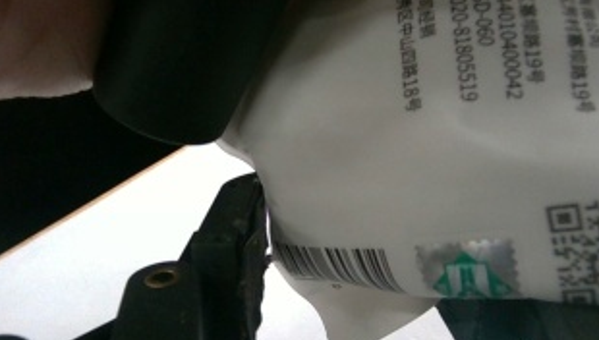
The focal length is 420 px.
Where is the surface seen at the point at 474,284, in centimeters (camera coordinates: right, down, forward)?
(2.7, 1.8, 6.3)

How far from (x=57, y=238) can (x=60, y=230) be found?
0.44 inches

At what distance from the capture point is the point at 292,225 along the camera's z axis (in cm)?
8.3

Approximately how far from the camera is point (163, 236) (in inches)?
12.18

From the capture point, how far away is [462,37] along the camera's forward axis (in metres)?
0.064

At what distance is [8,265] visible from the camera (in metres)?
0.317

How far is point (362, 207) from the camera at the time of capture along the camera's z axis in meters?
0.072

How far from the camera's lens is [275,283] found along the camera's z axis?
240 millimetres

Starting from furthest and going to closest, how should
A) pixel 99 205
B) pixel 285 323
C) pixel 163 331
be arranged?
pixel 99 205 → pixel 285 323 → pixel 163 331

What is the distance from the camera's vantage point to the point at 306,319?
0.211 m

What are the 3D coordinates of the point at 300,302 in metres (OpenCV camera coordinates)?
(0.001, 0.071, 0.223)

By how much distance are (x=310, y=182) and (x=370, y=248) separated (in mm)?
16

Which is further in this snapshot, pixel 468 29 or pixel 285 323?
pixel 285 323

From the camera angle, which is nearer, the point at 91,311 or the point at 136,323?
the point at 136,323

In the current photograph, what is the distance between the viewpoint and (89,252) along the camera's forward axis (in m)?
0.311

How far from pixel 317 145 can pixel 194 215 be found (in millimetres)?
268

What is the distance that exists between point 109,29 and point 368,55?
52mm

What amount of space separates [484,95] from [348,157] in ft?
0.077

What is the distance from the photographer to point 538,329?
0.213ft

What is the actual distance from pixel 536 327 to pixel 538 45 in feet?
0.144

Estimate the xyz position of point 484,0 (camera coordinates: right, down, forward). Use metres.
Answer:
(0.028, -0.025, 0.063)

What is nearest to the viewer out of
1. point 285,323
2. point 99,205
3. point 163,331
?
point 163,331
